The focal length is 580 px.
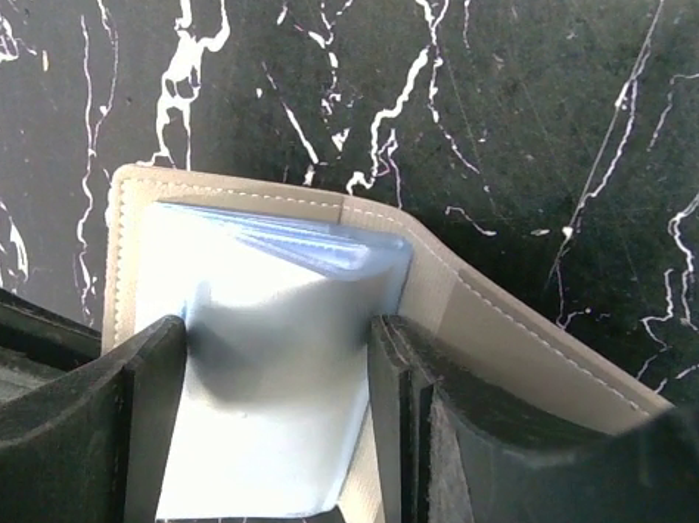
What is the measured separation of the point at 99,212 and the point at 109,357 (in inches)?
5.33

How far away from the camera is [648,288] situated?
12.5cm

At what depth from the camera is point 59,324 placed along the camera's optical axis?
0.15 meters

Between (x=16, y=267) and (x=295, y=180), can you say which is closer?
(x=295, y=180)

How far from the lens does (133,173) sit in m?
0.13

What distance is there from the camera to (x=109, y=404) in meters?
0.09

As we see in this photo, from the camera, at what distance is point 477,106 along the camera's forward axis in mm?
132

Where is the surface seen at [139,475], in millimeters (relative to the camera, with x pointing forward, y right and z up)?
(97, -36, -37)

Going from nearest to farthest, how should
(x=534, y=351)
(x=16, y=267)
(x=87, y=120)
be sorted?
(x=534, y=351)
(x=87, y=120)
(x=16, y=267)

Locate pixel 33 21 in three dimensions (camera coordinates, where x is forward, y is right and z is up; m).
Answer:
(0.210, -0.120, 0.091)

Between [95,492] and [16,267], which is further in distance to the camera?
[16,267]

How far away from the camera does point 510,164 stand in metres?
0.13

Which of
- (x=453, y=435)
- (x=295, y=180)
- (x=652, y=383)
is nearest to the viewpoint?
(x=453, y=435)

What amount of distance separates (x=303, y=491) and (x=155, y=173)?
0.10m

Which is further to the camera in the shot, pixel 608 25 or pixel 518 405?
pixel 608 25

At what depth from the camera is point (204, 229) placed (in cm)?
13.1

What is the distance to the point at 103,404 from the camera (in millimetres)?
84

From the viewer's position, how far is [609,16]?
0.11 m

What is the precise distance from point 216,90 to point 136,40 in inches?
1.48

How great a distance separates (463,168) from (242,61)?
7.2cm

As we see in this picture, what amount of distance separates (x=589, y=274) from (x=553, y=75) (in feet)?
0.14

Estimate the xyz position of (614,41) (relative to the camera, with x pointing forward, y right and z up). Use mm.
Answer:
(114, 51, 42)

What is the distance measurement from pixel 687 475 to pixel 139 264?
0.12 metres
